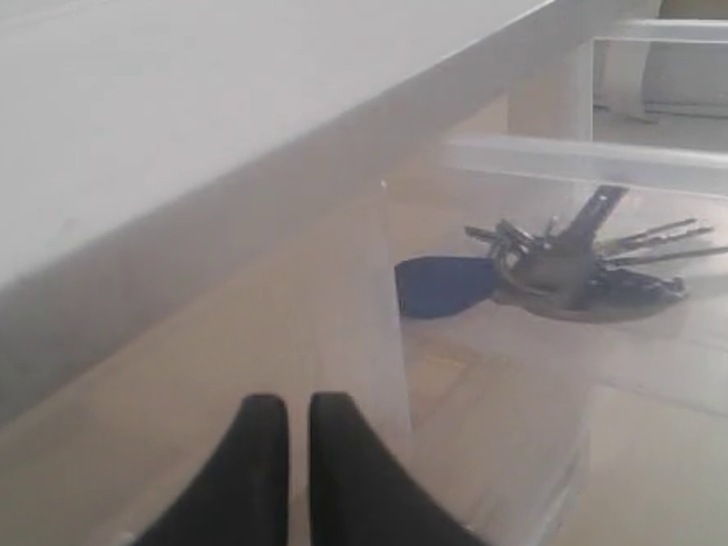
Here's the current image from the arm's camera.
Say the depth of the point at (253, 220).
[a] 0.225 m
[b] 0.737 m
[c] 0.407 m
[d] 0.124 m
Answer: d
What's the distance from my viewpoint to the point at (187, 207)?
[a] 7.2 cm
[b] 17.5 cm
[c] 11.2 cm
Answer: c
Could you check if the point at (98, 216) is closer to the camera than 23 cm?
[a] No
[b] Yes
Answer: b
